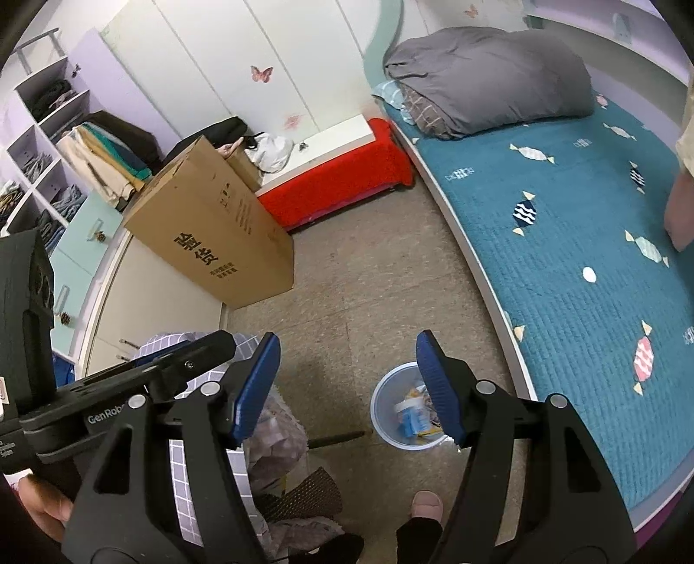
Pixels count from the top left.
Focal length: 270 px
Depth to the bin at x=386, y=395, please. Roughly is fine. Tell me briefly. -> The camera sees the bin at x=386, y=395 at a depth of 72 cm.
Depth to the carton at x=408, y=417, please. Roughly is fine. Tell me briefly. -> The camera sees the carton at x=408, y=417 at a depth of 74 cm.
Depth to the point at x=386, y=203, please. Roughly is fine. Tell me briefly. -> The camera sees the point at x=386, y=203 at a depth of 143 cm.
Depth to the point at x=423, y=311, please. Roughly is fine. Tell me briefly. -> The camera sees the point at x=423, y=311 at a depth of 102 cm.
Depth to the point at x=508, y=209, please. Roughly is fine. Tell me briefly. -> The camera sees the point at x=508, y=209 at a depth of 62 cm.
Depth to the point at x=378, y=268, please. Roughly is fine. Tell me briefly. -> The camera sees the point at x=378, y=268 at a depth of 123 cm.
